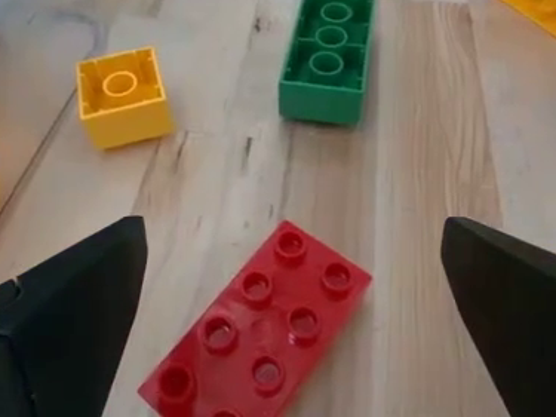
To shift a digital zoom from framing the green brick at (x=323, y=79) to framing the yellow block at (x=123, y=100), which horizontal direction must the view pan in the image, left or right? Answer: left
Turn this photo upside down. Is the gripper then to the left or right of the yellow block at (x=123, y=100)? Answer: left
